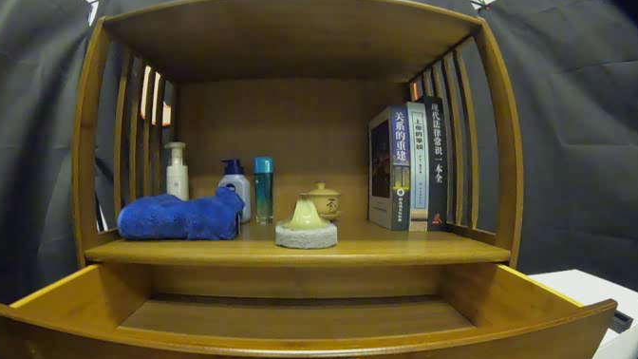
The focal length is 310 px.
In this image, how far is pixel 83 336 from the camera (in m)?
0.122

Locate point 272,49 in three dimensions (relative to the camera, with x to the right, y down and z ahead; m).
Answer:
(-0.077, -0.291, 0.548)

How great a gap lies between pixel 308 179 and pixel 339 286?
0.301m

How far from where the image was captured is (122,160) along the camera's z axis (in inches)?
16.93

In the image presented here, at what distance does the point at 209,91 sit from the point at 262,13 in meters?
0.341

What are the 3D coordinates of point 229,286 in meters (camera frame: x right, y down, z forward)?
(-0.147, 0.199, 0.467)

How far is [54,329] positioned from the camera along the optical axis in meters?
0.120

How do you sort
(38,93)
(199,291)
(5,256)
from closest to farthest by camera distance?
(199,291) < (5,256) < (38,93)

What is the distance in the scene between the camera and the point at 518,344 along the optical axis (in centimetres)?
15.2

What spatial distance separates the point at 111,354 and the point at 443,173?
1.797 ft

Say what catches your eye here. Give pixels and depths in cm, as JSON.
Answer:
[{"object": "drawer", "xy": [293, 337], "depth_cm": 33.6}]

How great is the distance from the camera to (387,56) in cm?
56.9

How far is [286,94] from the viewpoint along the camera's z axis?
0.706m

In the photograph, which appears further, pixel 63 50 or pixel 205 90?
pixel 63 50

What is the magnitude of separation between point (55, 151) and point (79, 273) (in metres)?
0.918

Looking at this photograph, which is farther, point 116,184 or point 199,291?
point 199,291

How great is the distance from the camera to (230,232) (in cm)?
40.7

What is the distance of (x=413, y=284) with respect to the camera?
487 mm
